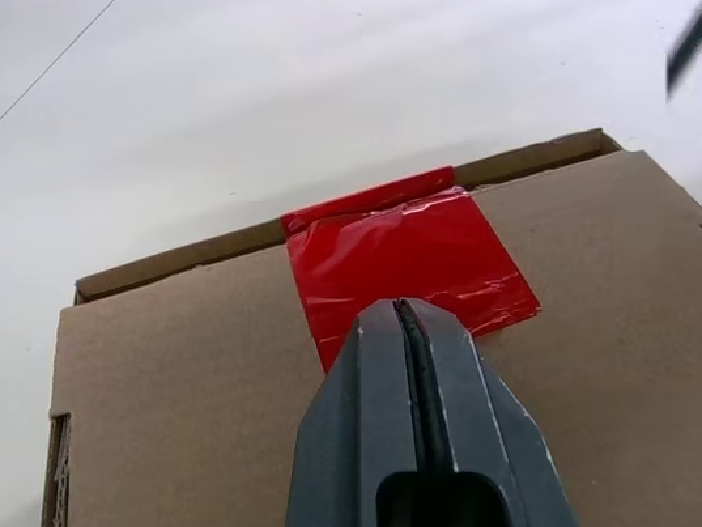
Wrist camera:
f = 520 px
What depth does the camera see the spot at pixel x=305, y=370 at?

~10.1 cm

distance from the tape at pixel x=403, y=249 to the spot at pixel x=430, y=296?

~1.5 cm

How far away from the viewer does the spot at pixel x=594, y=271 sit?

~10.7 cm

